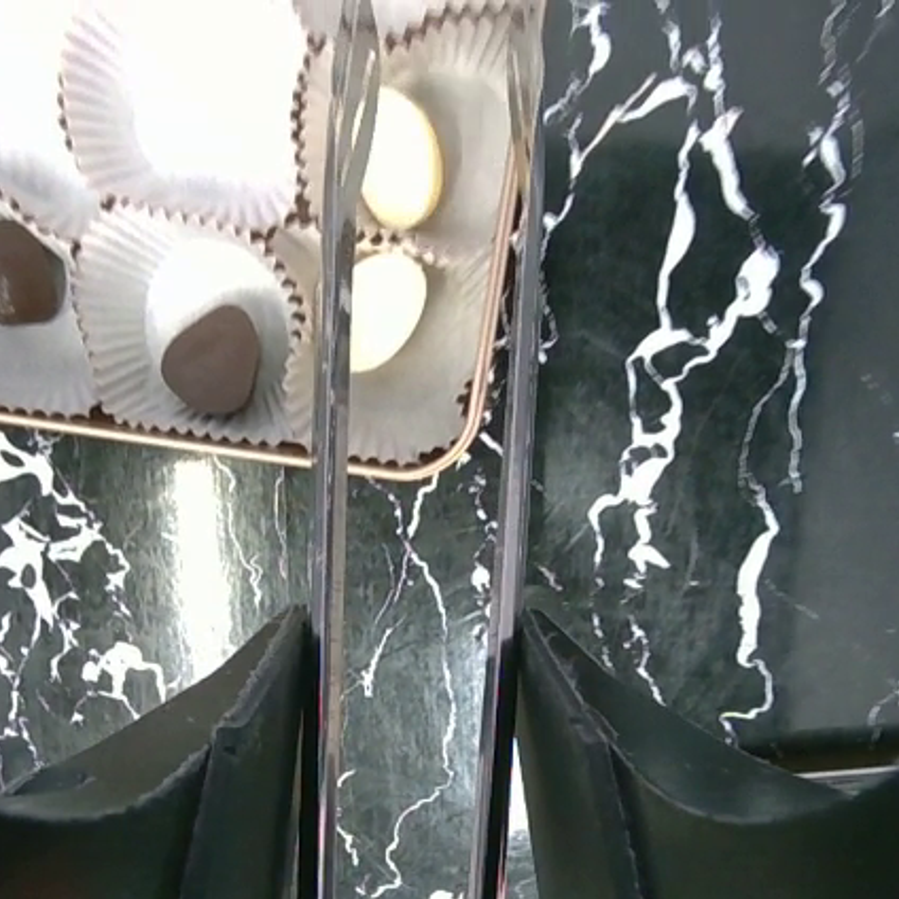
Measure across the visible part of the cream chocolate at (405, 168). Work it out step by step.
Real size ≈ 3.6 cm
Edges: (395, 230), (417, 102)
Size in the image = sqrt((417 - 395)^2 + (230 - 102)^2) = 130 px
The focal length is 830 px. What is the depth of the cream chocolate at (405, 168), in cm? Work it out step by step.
Distance from the camera = focal length * real size / size in the image = 830 * 3.6 / 130 = 23.0 cm
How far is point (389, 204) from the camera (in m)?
0.24
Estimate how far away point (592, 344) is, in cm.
27.1
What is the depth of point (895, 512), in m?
0.28
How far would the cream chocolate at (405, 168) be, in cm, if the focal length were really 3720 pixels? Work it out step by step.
Distance from the camera = focal length * real size / size in the image = 3720 * 3.6 / 130 = 103.0 cm
